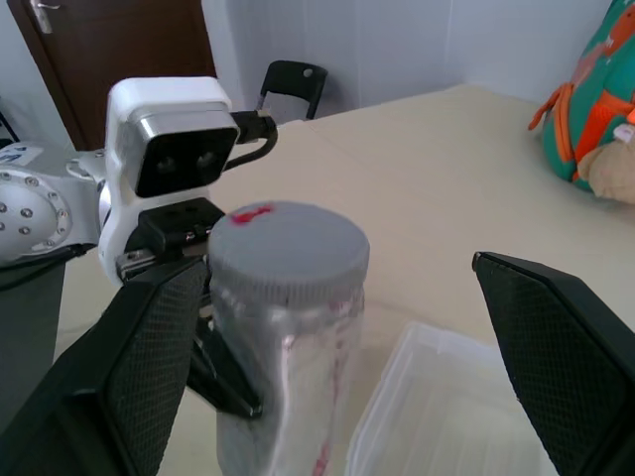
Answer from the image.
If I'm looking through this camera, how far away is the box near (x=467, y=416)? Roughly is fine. around 10 inches
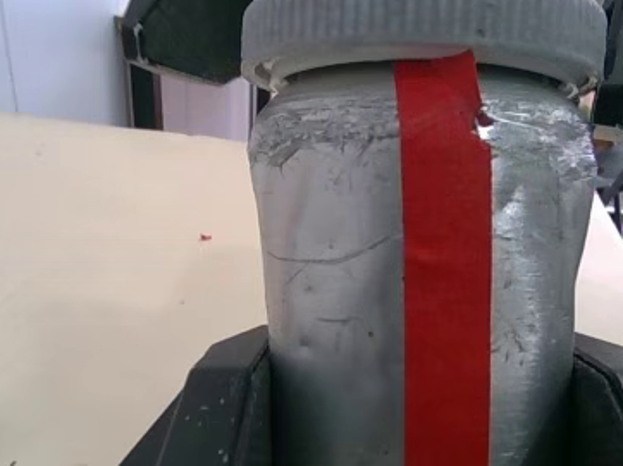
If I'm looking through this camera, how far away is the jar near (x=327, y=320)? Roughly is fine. around 3 inches
